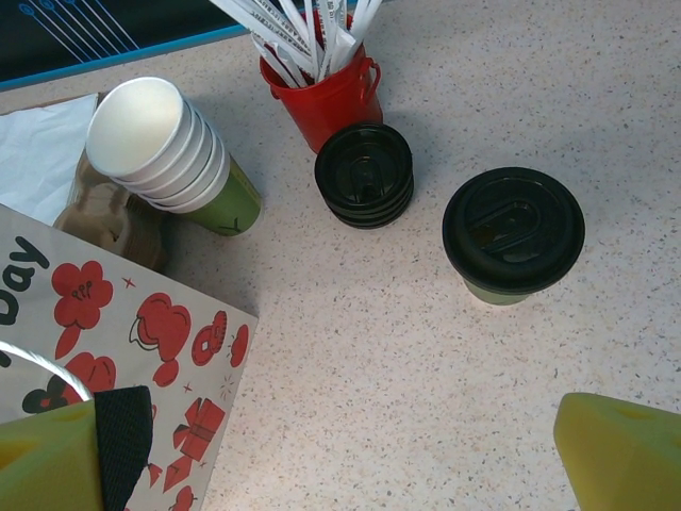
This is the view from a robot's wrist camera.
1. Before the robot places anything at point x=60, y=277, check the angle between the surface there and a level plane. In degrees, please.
approx. 86 degrees
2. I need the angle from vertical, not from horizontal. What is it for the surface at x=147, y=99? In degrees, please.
approx. 61 degrees
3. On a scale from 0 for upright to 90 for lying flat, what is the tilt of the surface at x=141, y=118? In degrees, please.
approx. 81 degrees
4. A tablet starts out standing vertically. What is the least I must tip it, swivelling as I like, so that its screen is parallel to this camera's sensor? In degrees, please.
approx. 64 degrees
